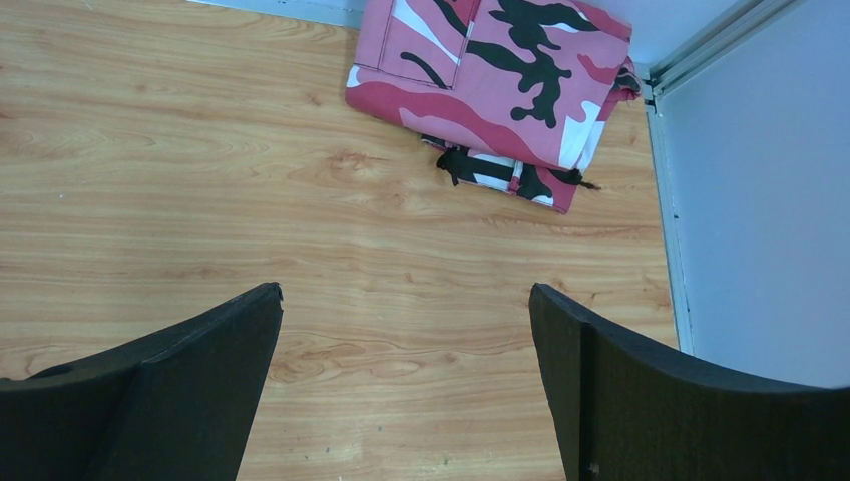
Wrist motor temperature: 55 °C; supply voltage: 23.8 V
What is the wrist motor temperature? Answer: The wrist motor temperature is 55 °C.
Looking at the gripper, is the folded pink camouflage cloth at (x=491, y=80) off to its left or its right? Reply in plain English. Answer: The folded pink camouflage cloth at (x=491, y=80) lies to the gripper's right.
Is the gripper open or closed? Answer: It is open.
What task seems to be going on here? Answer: Probably folding or moving clothing.
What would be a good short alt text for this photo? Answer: A pink camouflage garment lies folded on a wood-grain surface beyond two dark gripper fingers.
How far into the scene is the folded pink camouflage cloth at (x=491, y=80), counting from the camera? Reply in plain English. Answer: The z-distance from the camera to the folded pink camouflage cloth at (x=491, y=80) is 15.5 in.
